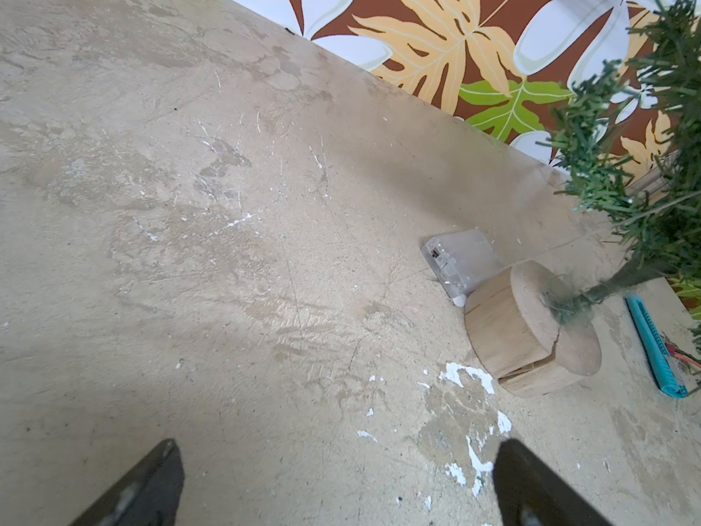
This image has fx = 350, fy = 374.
### Does the surface at x=102, y=436 sit beyond the 62 millimeters mark from the camera? Answer in JSON.
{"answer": true}

### I wonder if the surface at x=295, y=499 is further away from the camera than the surface at x=579, y=514. Answer in JSON.
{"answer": true}

### When you look at this picture and think about how far things are from the camera, which would you say is nearer, the surface at x=254, y=2 or the surface at x=18, y=201? Answer in JSON.
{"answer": "surface at x=18, y=201"}

### Which is farther away in this picture, the surface at x=319, y=157 or the surface at x=378, y=123? Answer in JSON.
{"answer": "surface at x=378, y=123"}

### Estimate the true distance between the surface at x=18, y=201 and the surface at x=102, y=436. In millimetres, please. No need to be exact. Answer in JSON.
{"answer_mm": 121}

### For the log: distance between the surface at x=378, y=123 and the surface at x=295, y=499, in millimetres? No need to be exact. Answer in JSON.
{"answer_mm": 361}

### How far apart are the surface at x=579, y=514 and the surface at x=254, y=2 in real space, point to point, in millimetres? No need to be exact. Answer in JSON.
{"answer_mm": 509}

